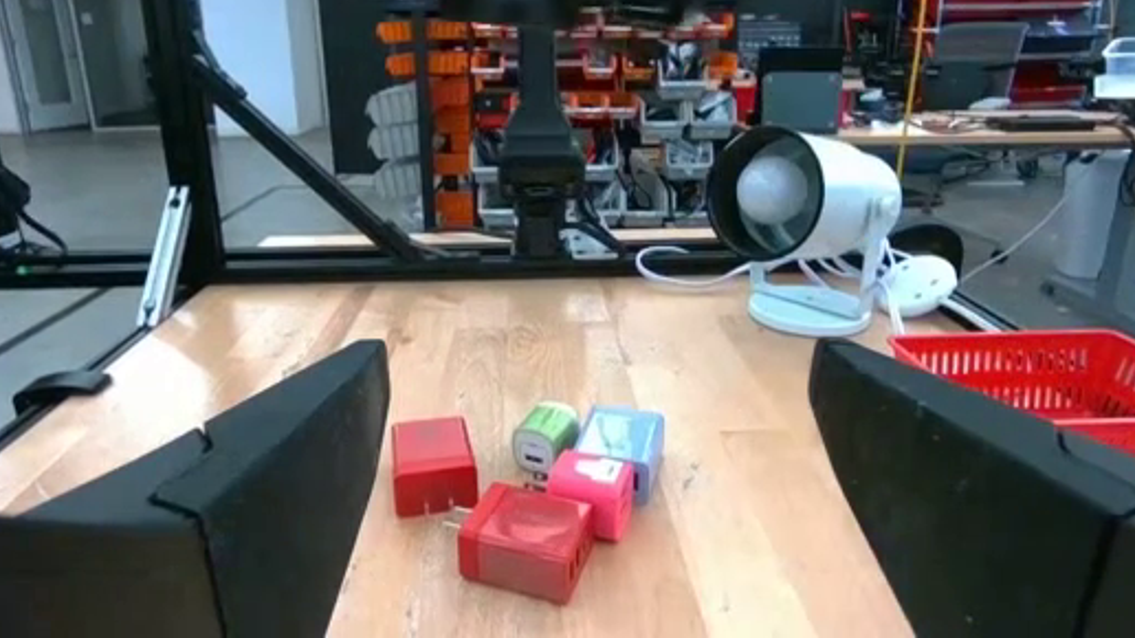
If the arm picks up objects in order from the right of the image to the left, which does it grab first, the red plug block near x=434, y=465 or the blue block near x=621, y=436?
The blue block
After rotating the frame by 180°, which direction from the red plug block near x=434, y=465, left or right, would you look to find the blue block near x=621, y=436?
Left
